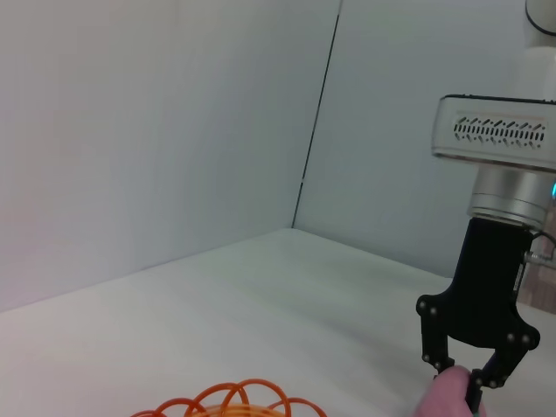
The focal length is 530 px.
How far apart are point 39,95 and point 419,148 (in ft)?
1.908

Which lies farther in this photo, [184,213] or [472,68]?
[472,68]

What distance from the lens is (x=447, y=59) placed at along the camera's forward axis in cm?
80.5

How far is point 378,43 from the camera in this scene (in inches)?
33.24

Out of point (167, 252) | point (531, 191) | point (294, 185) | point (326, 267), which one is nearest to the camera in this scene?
point (531, 191)

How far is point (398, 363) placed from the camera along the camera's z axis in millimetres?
526

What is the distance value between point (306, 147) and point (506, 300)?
22.22 inches

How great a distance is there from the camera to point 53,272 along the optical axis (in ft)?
1.653

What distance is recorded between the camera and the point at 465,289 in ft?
1.292

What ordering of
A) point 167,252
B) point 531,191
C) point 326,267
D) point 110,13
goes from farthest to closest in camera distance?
1. point 326,267
2. point 167,252
3. point 110,13
4. point 531,191

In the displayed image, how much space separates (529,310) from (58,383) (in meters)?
0.645

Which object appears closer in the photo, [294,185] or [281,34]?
[281,34]

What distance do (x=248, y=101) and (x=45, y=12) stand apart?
32.3 cm

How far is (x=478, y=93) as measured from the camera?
79.4 cm

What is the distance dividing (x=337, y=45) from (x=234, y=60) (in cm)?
27.8

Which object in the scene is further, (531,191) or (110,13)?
(110,13)

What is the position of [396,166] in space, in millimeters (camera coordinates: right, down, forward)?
(191, -68, 864)

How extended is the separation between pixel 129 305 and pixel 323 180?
0.477m

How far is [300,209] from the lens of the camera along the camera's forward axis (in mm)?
950

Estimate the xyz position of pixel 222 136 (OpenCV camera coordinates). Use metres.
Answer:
(-0.071, -0.092, 0.681)

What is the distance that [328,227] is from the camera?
3.061ft

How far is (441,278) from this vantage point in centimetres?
83.6

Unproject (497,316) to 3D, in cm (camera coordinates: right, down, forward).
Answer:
(15.6, 7.6, 38.3)
